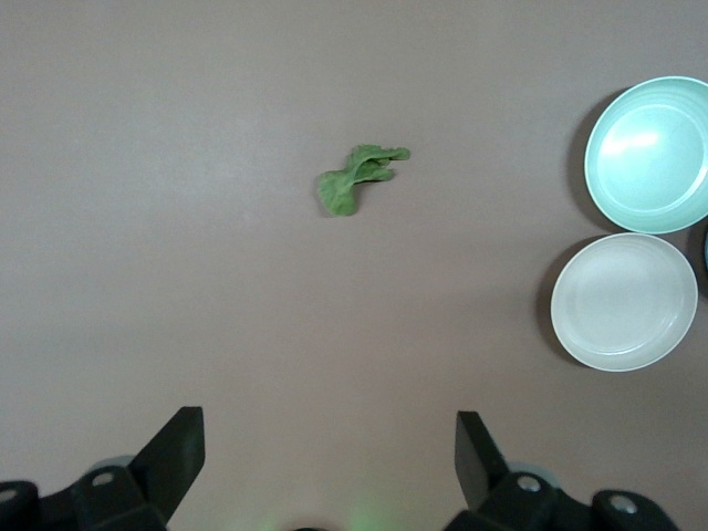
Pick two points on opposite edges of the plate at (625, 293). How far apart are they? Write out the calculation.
Physical span ≈ 19.6 cm
Edges: (624, 233), (624, 370)
Span in the image = 370 - 233 = 137 px
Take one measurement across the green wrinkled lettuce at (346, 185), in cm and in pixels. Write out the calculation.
Physical span ≈ 11.0 cm
Edges: (325, 206), (385, 149)
Span in the image = √((385 - 325)² + (206 - 149)²) = 83 px
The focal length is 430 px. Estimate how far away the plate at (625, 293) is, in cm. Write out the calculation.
Distance from the camera = focal length × physical span / span in the image = 430 × 19.6 / 137 = 61.5 cm
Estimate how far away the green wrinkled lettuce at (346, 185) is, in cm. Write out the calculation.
Distance from the camera = focal length × physical span / span in the image = 430 × 11.0 / 83 = 57.0 cm
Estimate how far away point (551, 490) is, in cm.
10.4
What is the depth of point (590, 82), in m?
0.563
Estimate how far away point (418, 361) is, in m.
0.637
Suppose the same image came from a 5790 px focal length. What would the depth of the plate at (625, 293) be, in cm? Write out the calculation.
Distance from the camera = focal length × physical span / span in the image = 5790 × 19.6 / 137 = 828.4 cm
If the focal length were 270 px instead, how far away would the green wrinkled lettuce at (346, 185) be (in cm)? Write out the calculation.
Distance from the camera = focal length × physical span / span in the image = 270 × 11.0 / 83 = 35.8 cm
